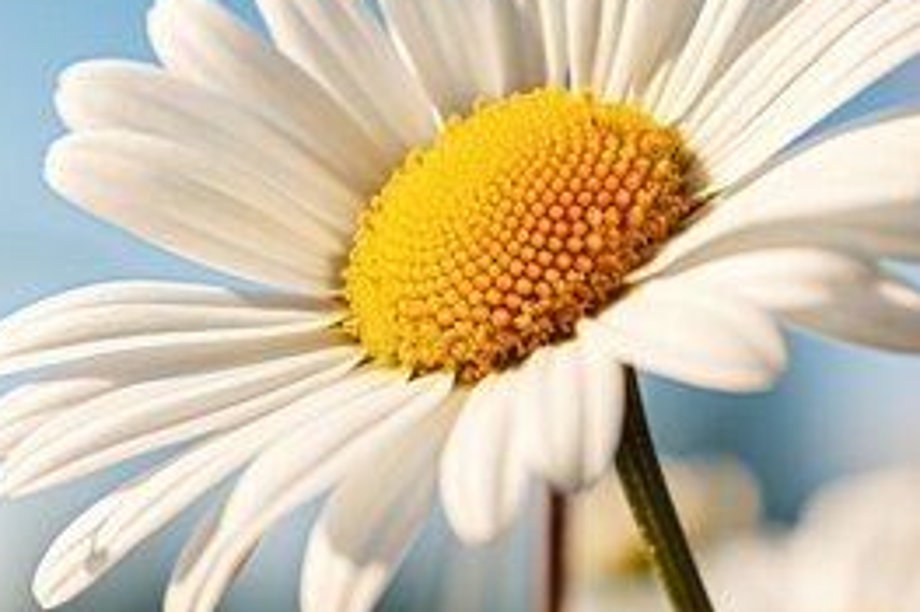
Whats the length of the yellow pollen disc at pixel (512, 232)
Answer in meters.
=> I'd say 0.016 m.
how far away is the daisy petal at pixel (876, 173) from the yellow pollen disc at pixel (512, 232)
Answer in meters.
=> Around 0.022 m, point to point.
